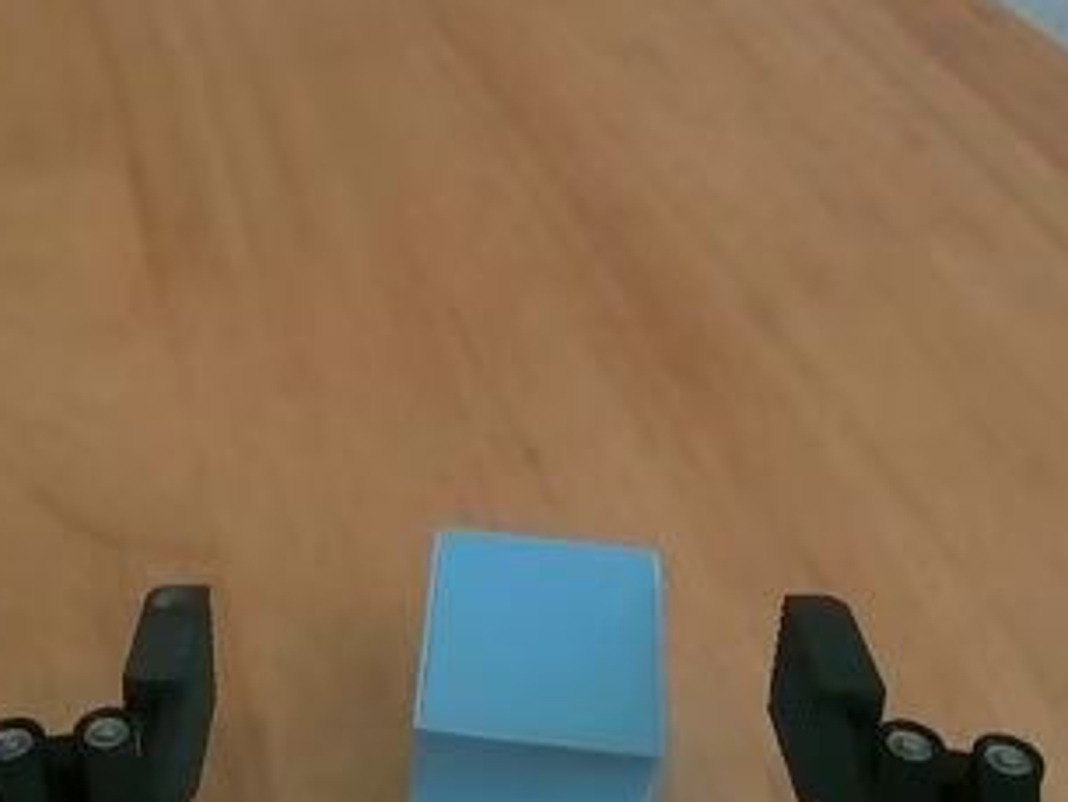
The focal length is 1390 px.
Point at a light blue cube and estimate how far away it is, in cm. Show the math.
Position in the image: (544, 635)
Edge pixels: (417, 685), (661, 710)
Span in the image = sqrt((661 - 417)^2 + (710 - 685)^2) = 245 px
True span: about 3.0 cm
Depth = focal length * true span / span in the image = 1390 * 3.0 / 245 = 17.0 cm
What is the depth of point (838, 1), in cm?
35.3
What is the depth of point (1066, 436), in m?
0.242
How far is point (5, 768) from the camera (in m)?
0.136
